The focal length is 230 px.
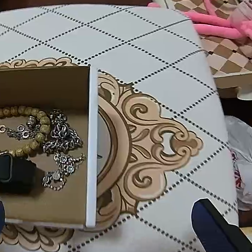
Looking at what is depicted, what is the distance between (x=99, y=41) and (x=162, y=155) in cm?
16.2

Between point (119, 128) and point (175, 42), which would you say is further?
point (175, 42)

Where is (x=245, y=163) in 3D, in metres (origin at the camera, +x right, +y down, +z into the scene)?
(0.304, 0.091, 0.512)

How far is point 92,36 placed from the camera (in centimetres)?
27.8

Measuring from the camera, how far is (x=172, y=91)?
0.26 m

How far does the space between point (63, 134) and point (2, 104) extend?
75 millimetres

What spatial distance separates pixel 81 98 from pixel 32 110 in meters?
0.05

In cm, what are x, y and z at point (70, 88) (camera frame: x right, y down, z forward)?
(-4.9, -3.4, 19.7)

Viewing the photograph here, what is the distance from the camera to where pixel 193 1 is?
0.68 m

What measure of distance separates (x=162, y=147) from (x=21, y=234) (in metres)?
0.16

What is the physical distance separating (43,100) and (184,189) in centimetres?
16.5

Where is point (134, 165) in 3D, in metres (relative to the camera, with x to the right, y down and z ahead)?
(0.009, 0.038, 0.219)

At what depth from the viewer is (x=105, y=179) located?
210mm

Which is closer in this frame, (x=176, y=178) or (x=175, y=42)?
(x=176, y=178)

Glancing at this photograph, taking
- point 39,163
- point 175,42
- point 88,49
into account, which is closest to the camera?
point 39,163

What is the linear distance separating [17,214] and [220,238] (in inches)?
7.06

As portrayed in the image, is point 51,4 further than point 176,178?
Yes

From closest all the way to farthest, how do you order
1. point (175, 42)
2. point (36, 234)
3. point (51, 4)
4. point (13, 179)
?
point (13, 179) → point (36, 234) → point (175, 42) → point (51, 4)

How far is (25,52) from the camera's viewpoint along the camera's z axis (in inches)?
10.19

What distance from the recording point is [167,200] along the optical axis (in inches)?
8.21

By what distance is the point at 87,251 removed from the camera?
0.594 feet

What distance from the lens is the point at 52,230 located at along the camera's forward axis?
0.18m

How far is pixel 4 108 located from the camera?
216mm
